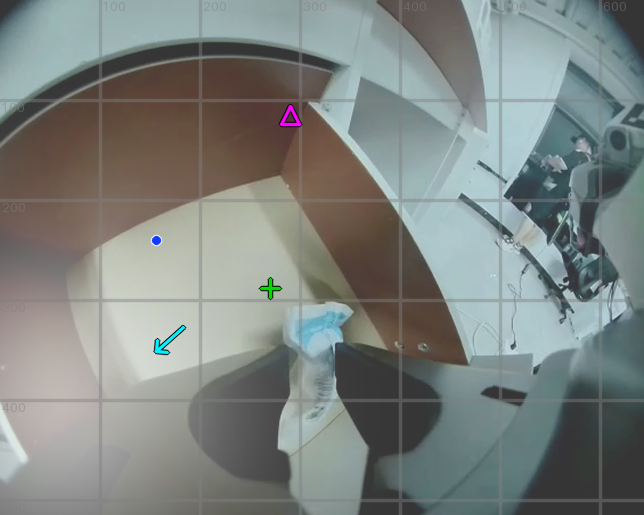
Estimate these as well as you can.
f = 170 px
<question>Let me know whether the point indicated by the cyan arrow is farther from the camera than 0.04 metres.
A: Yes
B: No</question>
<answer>A: Yes</answer>
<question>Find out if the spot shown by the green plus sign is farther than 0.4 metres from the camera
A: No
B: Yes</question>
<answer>A: No</answer>
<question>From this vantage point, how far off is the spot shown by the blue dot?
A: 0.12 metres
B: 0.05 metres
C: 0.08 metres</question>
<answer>A: 0.12 metres</answer>
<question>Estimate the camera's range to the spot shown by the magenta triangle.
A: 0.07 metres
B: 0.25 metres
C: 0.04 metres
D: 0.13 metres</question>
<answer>D: 0.13 metres</answer>
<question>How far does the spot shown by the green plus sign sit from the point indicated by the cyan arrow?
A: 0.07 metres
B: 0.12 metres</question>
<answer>B: 0.12 metres</answer>
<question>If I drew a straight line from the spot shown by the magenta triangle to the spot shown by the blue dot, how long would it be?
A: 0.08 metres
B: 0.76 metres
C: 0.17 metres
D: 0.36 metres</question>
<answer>C: 0.17 metres</answer>
